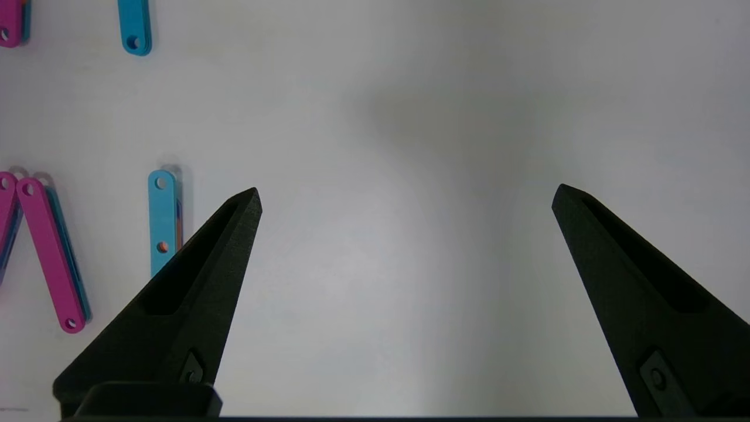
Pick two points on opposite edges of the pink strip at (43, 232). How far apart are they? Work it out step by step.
Actual size ~ 13.0 cm
Endpoints: (26, 177), (76, 332)
Size in pixels = sqrt((76 - 26)**2 + (332 - 177)**2) = 163 px
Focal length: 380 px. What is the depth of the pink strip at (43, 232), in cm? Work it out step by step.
Depth = focal length * actual size / size in pixels = 380 * 13.0 / 163 = 30.3 cm
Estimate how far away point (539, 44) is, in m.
0.26
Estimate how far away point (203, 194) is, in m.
0.30
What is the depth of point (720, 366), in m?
0.07
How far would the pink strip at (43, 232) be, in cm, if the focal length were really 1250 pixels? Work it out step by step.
Depth = focal length * actual size / size in pixels = 1250 * 13.0 / 163 = 99.7 cm
